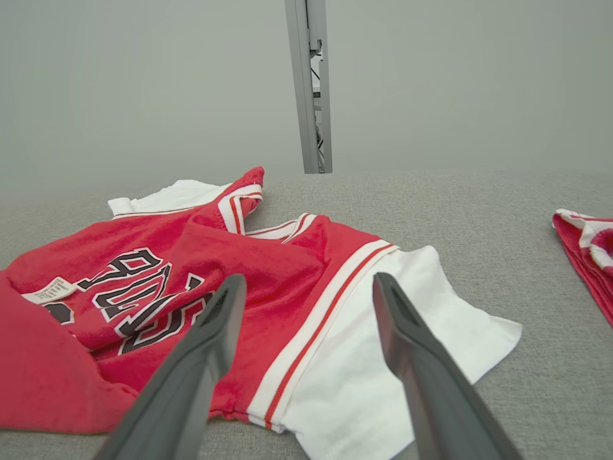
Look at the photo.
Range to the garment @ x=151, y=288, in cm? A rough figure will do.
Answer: 23 centimeters
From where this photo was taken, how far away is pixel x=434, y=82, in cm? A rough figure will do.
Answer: 62 centimeters
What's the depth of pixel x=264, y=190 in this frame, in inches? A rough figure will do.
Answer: 15 inches
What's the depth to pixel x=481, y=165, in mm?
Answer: 694 millimeters
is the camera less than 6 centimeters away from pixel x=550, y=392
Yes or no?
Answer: no
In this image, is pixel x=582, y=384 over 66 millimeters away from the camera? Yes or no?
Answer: yes
